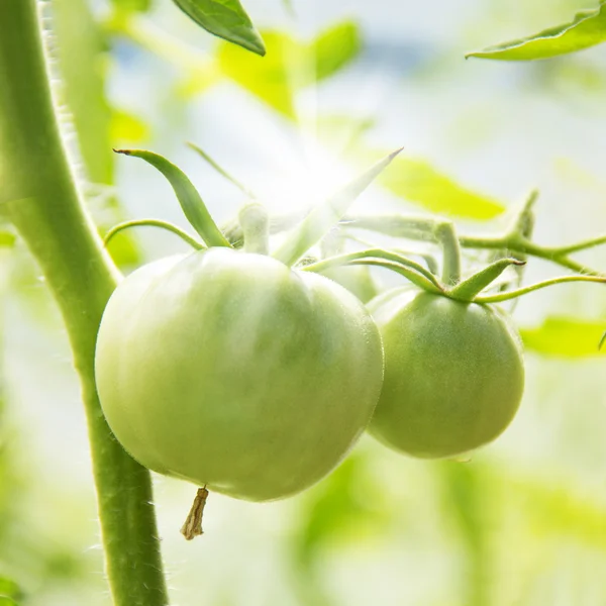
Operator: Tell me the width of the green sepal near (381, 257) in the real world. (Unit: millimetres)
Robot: 4 millimetres
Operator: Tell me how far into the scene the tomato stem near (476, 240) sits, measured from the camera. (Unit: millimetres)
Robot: 387 millimetres
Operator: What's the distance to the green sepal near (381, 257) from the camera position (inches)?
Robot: 12 inches
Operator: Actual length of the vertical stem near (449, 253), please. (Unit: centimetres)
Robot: 2 centimetres
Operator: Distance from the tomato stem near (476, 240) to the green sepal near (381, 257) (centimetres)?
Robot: 9 centimetres
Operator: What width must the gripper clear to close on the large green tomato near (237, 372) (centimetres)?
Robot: 6 centimetres
